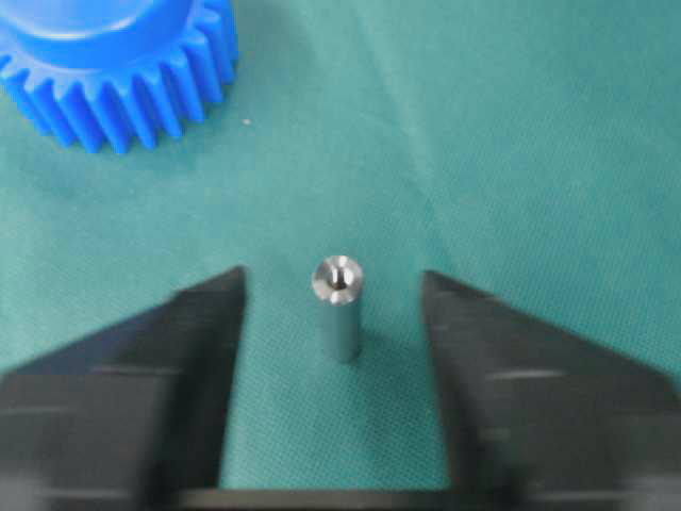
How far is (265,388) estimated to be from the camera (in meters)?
0.195

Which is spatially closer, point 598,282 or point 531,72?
point 598,282

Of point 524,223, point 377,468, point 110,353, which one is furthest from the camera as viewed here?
point 524,223

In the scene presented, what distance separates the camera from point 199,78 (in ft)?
0.724

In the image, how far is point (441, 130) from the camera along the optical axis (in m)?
0.230

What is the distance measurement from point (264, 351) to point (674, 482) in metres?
0.134

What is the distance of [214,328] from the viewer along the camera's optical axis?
12.1 centimetres

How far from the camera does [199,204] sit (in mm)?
219

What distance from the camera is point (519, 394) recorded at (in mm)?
95

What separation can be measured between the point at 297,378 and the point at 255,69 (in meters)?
0.111

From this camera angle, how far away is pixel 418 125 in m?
0.231

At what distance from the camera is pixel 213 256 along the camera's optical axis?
8.35 inches

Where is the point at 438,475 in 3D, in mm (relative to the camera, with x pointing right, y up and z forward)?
(27, -56, 184)

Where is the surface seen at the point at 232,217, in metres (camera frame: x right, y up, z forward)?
(-0.033, 0.015, 0.217)

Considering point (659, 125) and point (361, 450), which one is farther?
point (659, 125)

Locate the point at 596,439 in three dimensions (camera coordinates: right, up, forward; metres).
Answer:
(0.031, -0.020, 0.081)

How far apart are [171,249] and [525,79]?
13.2cm

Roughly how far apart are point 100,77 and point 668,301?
7.08 inches

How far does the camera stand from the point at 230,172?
0.224 meters

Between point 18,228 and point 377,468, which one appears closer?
point 377,468

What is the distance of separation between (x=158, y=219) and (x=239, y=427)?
0.234 ft

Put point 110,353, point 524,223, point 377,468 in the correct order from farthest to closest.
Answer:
point 524,223
point 377,468
point 110,353

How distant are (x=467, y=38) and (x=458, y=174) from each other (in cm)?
5.7
